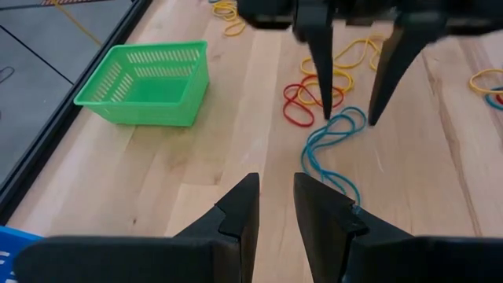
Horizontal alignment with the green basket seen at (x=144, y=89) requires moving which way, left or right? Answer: Left
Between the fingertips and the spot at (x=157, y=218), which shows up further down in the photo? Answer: The spot at (x=157, y=218)
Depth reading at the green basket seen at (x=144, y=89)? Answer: 38.7 centimetres
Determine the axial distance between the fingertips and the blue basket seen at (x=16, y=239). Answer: 8.9 centimetres
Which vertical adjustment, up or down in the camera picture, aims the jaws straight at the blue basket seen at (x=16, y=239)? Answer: Down
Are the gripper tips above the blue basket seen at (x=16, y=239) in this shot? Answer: Yes
